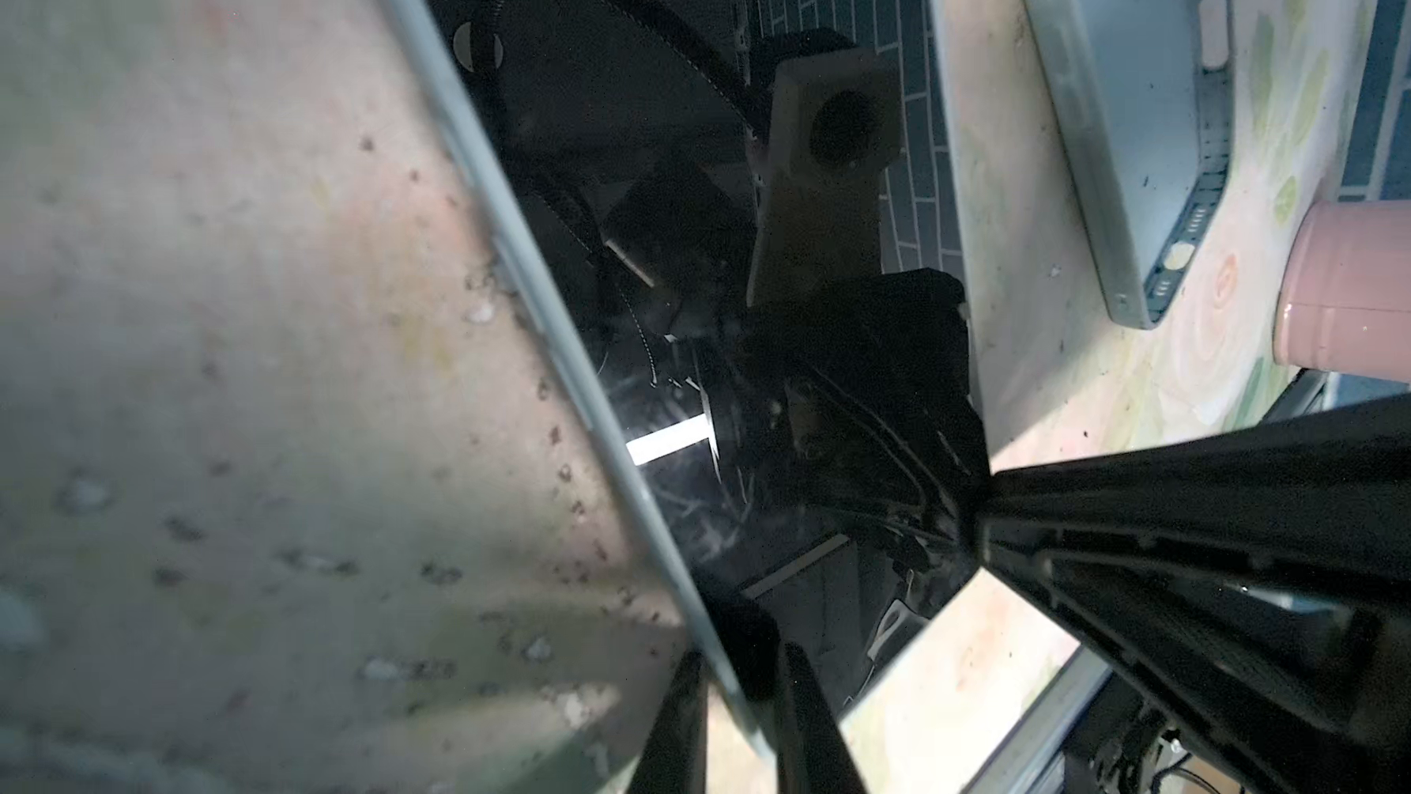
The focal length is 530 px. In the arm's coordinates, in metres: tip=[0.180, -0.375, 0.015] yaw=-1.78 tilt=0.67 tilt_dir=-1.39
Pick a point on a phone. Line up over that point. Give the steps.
Phone: pixel (657, 353)
Spot straight below the gripper: (733, 673)
Gap right in the image ≈ -0.011 m
Gap up in the image ≈ 0.054 m
Image right, in the arm's axes = (cos(yaw), sin(yaw)) = (cos(-1.78), sin(-1.78)) = (-0.208, -0.978)
Image up, in the arm's axes = (-sin(yaw), cos(yaw)) = (0.978, -0.208)
Move = gap right * image right + gap up * image up = -0.011 * (-0.208, -0.978) + 0.054 * (0.978, -0.208) = (0.055, 0.000) m
Target = tip + move = (0.180, -0.375) + (0.055, 0.000) = (0.235, -0.375) m
Length of the move = sqrt(0.055^2 + 0.000^2) = 0.055 m
Already lined up (within 0.02 m)? 0.055 >= 0.02, so no
